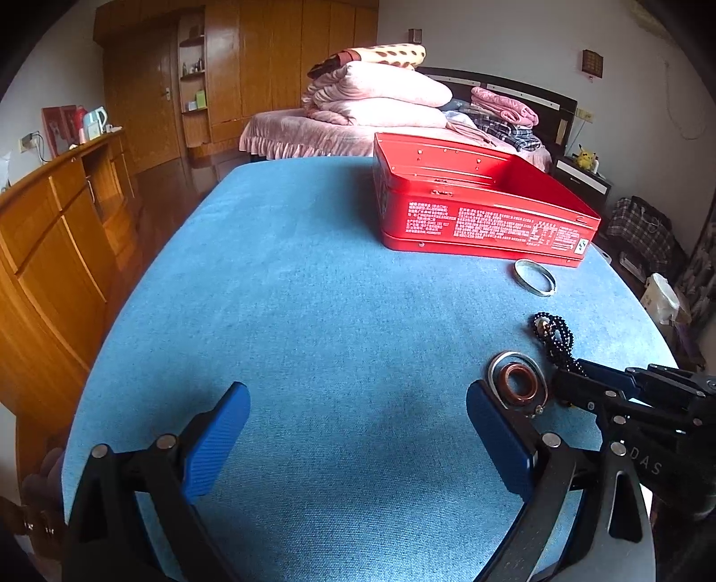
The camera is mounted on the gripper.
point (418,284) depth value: 8 in
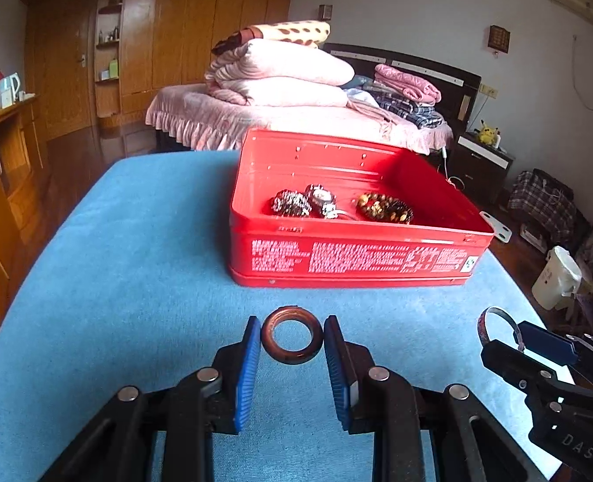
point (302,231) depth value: 7 in
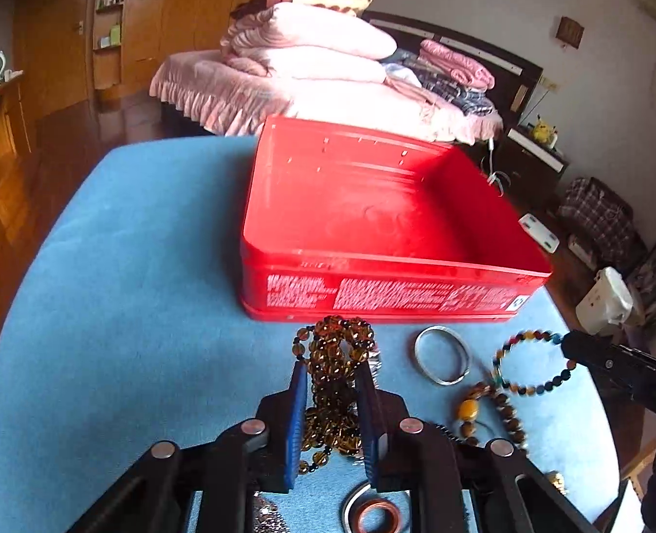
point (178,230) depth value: 10 in
